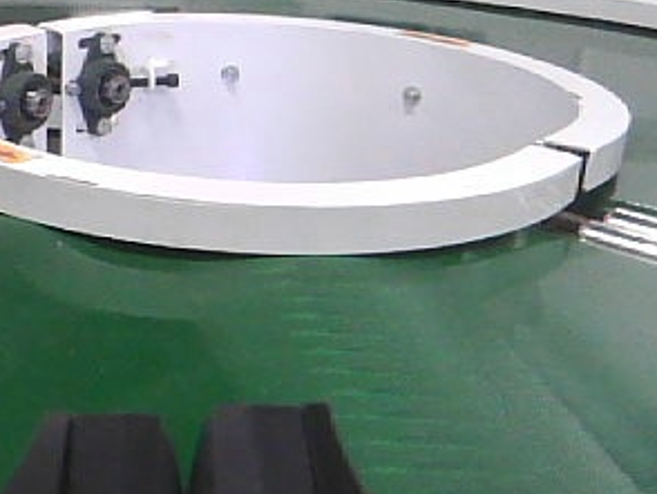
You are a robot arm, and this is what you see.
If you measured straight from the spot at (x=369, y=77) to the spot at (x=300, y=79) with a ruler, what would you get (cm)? 7.4
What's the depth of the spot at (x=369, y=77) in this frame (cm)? 115.6
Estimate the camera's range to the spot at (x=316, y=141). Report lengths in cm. 118.4
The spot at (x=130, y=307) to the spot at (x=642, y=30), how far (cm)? 113.1
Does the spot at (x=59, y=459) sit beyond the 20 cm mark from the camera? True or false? False
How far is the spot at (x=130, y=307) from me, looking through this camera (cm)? 56.3
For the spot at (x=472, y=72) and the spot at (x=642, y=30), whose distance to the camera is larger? spot at (x=642, y=30)
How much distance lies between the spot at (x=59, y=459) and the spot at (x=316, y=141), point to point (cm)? 108.4
